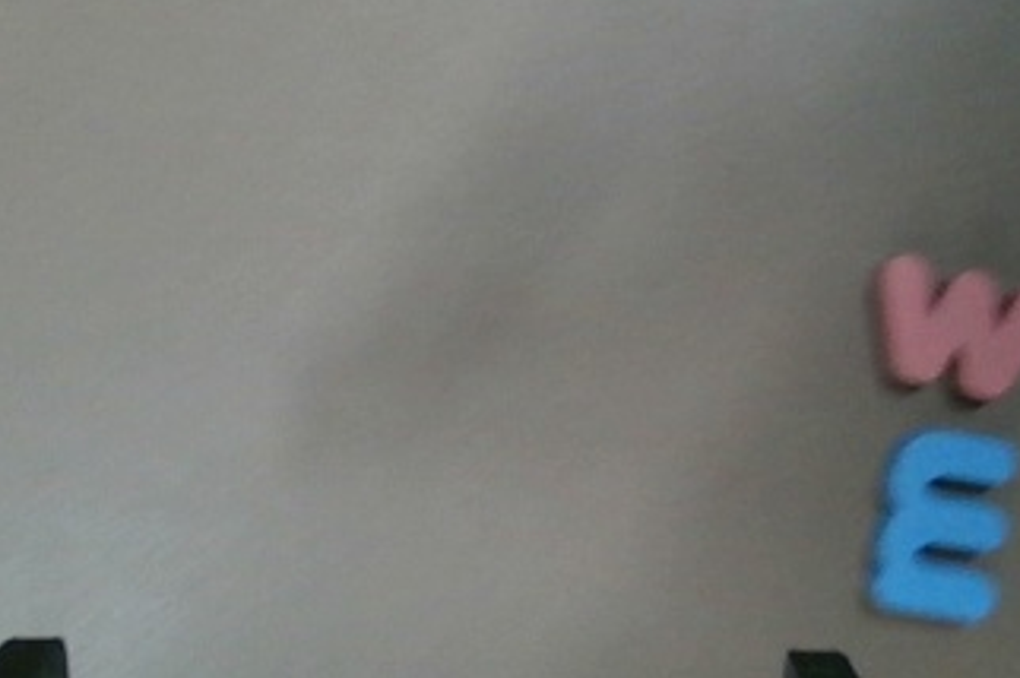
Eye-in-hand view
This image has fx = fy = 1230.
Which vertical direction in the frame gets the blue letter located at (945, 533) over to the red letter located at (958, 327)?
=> up
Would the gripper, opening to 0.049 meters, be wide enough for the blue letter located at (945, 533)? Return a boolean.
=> true
